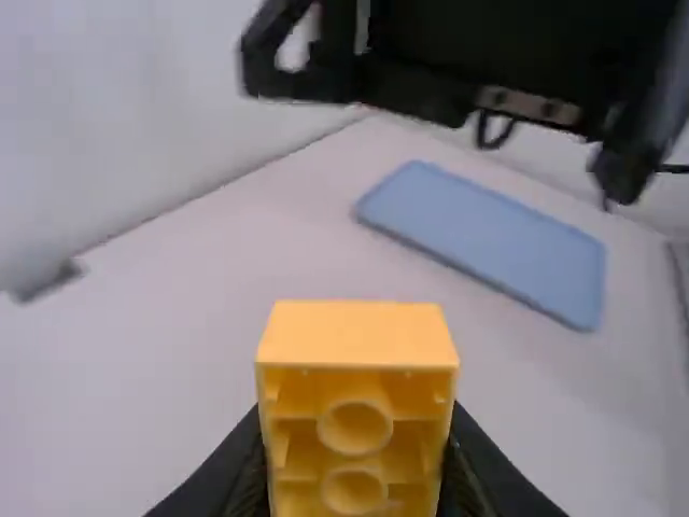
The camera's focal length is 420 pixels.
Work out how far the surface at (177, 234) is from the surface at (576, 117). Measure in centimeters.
about 47.0 centimetres
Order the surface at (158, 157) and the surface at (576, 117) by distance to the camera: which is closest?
the surface at (576, 117)
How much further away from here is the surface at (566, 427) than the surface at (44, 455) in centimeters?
about 12.4 centimetres
